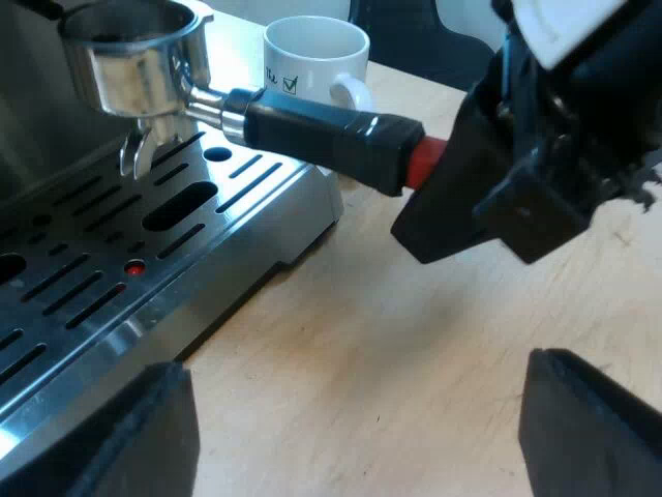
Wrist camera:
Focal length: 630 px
| the white mug at (316, 62) camera distance | 45 cm |
| spatial distance the white mug at (316, 62) to the point at (330, 382) | 23 cm |
| the metal holder at (134, 62) distance to camera | 26 cm |
| the point at (330, 382) camera depth | 35 cm |
| the point at (351, 32) camera distance | 50 cm |
| the point at (644, 396) distance to camera | 36 cm |
| sensor-to-point at (397, 110) distance | 60 cm |
